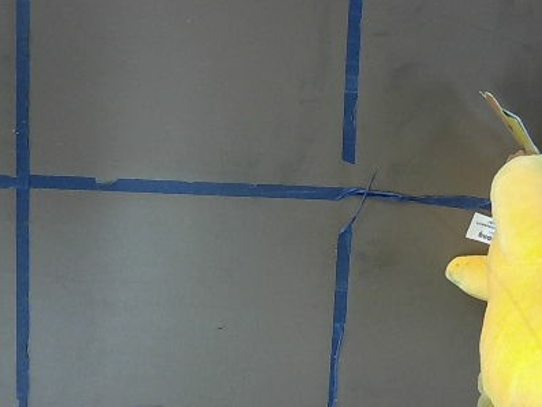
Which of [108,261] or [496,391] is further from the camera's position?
[108,261]

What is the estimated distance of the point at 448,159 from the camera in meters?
0.465

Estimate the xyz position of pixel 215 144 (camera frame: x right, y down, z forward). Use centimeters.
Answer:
(-4.1, -4.4, 47.3)

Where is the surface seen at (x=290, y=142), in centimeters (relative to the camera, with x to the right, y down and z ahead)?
(1.4, -4.5, 47.0)

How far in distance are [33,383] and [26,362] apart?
0.017m

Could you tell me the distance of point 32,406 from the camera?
505 mm

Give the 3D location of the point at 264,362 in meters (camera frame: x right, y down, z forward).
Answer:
(-0.005, 0.122, 0.492)

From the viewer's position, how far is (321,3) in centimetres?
45.7

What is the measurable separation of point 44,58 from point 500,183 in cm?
33.2

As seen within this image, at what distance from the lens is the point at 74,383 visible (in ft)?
1.644

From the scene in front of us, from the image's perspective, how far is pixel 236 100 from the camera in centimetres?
46.8

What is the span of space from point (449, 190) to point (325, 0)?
0.167m

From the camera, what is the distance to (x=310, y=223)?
477mm

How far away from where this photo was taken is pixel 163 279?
19.20 inches

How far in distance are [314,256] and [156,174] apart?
13.4cm

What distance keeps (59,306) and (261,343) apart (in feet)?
0.513

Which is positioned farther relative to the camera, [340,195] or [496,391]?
[340,195]

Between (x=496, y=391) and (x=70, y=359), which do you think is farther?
(x=70, y=359)

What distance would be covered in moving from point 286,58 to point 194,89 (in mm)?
71

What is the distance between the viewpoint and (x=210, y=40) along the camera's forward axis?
0.464 meters

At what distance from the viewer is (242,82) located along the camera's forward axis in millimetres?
467
